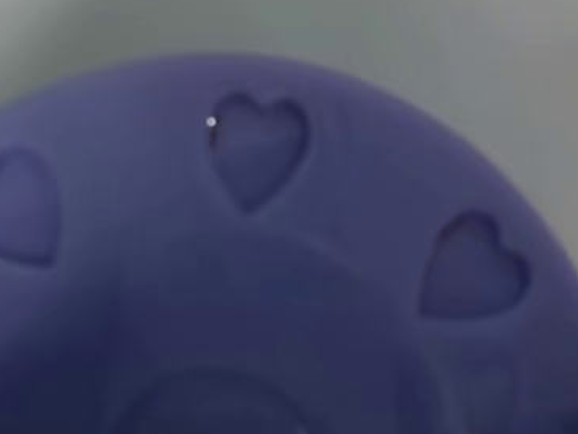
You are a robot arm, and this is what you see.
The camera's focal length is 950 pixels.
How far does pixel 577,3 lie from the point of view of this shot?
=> Its depth is about 141 millimetres.
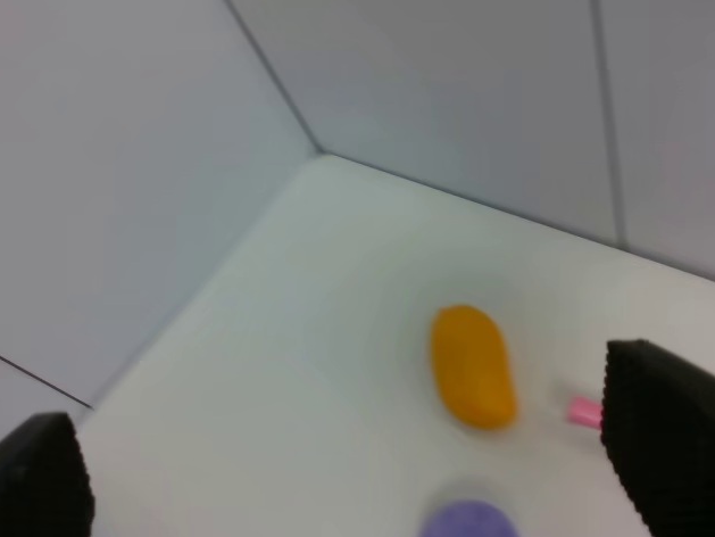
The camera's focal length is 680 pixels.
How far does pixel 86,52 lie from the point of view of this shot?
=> Its depth is about 598 millimetres.
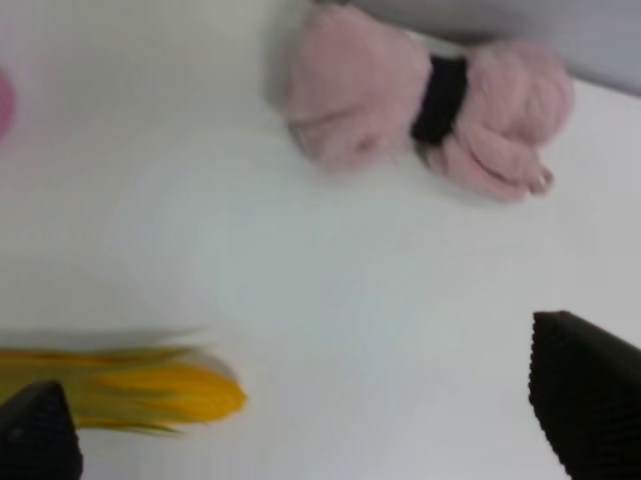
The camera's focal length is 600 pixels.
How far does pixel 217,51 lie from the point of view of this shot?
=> Its depth is about 425 millimetres.
